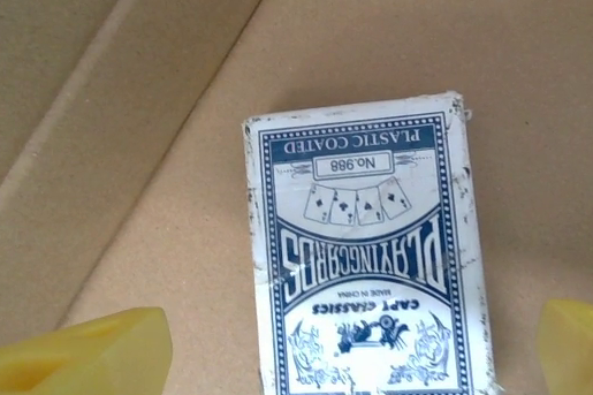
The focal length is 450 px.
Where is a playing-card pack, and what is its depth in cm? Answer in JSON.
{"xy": [373, 326], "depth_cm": 12.2}
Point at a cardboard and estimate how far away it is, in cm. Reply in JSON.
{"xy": [396, 1], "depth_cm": 15.5}
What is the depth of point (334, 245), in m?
0.125
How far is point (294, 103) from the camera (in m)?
0.157
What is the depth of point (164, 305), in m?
0.157
